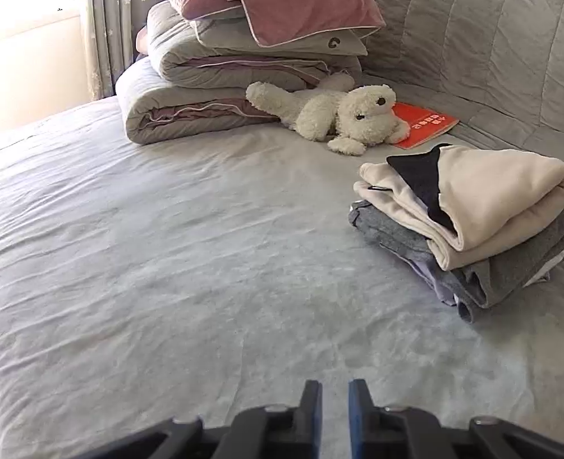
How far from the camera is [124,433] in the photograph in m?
0.297

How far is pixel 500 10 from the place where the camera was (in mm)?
719

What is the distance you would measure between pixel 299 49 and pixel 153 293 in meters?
0.686

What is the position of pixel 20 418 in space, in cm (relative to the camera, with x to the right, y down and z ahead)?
(-25.1, 16.1, 30.5)

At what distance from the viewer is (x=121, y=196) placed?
2.280 feet

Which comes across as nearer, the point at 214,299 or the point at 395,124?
the point at 214,299

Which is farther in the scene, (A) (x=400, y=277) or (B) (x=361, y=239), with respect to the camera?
(B) (x=361, y=239)

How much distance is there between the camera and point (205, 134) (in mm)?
953

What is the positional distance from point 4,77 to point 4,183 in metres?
1.819

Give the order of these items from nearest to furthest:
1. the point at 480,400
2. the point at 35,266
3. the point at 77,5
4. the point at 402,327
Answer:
the point at 480,400
the point at 402,327
the point at 35,266
the point at 77,5

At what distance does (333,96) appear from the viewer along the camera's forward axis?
0.846m

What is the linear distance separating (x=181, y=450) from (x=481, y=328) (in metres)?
0.363

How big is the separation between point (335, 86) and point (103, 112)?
828mm

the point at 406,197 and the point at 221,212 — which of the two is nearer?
the point at 406,197

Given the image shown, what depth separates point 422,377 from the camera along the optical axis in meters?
0.324

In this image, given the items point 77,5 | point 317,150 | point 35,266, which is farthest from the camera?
point 77,5

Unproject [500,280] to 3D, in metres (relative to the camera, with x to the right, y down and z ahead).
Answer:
(0.208, 0.045, 0.361)

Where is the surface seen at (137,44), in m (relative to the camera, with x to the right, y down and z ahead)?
(-0.871, -1.107, 2.208)

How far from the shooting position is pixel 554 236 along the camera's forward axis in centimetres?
37.7

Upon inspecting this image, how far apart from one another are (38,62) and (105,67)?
0.465 meters

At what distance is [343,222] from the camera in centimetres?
57.4

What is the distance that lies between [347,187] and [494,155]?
26.2cm

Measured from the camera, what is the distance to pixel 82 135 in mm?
1102
